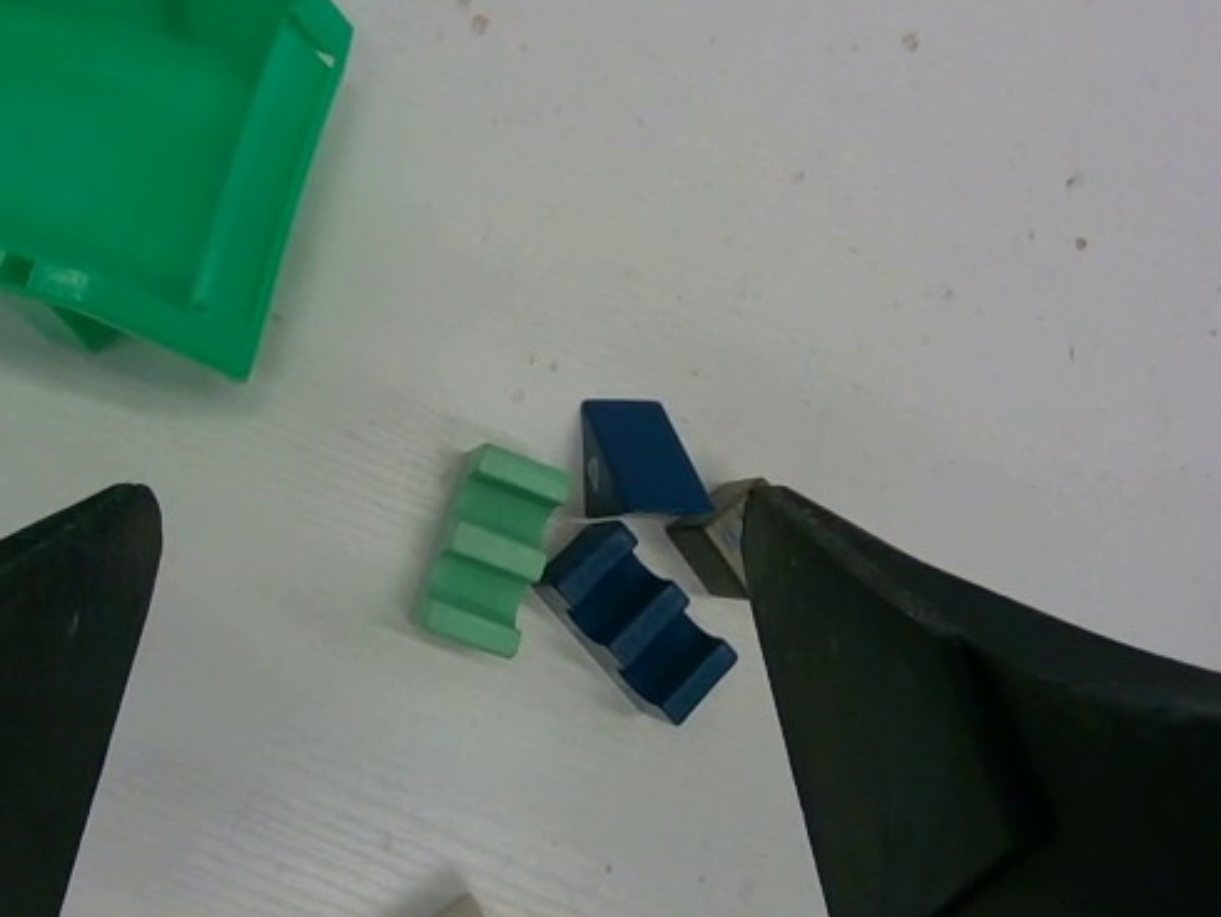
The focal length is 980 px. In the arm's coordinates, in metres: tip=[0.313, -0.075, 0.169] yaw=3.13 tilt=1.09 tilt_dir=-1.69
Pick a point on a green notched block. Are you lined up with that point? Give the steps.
Green notched block: pixel (492, 549)
Going straight down, the gripper lands at: (352, 595)
Offset right in the picture ≈ 0.040 m
Offset up in the picture ≈ 0.013 m
Picture right, in the arm's axes = (cos(yaw), sin(yaw)) = (cos(3.13), sin(3.13)) = (-1.000, 0.012)
Picture up, in the arm's axes = (-sin(yaw), cos(yaw)) = (-0.012, -1.000)
Move = offset right × picture right + offset up × picture up = 0.040 × (-1.000, 0.012) + 0.013 × (-0.012, -1.000) = (-0.040, -0.013) m
Goal = tip + move = (0.313, -0.075) + (-0.040, -0.013) = (0.273, -0.088) m
Distance to move = √((-0.040)² + (-0.013)²) = 0.042 m
Lined up (within 0.02 m)? 0.042 ≥ 0.02, so no
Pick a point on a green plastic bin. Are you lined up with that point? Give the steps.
Green plastic bin: pixel (6, 51)
Going straight down, the gripper lands at: (352, 595)
Offset right in the picture ≈ -0.120 m
Offset up in the picture ≈ 0.172 m
Picture right, in the arm's axes = (cos(yaw), sin(yaw)) = (cos(3.13), sin(3.13)) = (-1.000, 0.012)
Picture up, in the arm's axes = (-sin(yaw), cos(yaw)) = (-0.012, -1.000)
Move = offset right × picture right + offset up × picture up = -0.120 × (-1.000, 0.012) + 0.172 × (-0.012, -1.000) = (0.118, -0.173) m
Goal = tip + move = (0.313, -0.075) + (0.118, -0.173) = (0.431, -0.248) m
Distance to move = √(0.118² + (-0.173)²) = 0.209 m
Lined up (within 0.02 m)? 0.209 ≥ 0.02, so no
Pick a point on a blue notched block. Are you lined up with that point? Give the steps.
Blue notched block: pixel (624, 609)
Going straight down, the gripper lands at: (352, 595)
Offset right in the picture ≈ 0.084 m
Offset up in the picture ≈ -0.004 m
Picture right, in the arm's axes = (cos(yaw), sin(yaw)) = (cos(3.13), sin(3.13)) = (-1.000, 0.012)
Picture up, in the arm's axes = (-sin(yaw), cos(yaw)) = (-0.012, -1.000)
Move = offset right × picture right + offset up × picture up = 0.084 × (-1.000, 0.012) + (-0.004) × (-0.012, -1.000) = (-0.084, 0.005) m
Goal = tip + move = (0.313, -0.075) + (-0.084, 0.005) = (0.229, -0.070) m
Distance to move = √((-0.084)² + 0.005²) = 0.084 m
Lined up (within 0.02 m)? 0.084 ≥ 0.02, so no
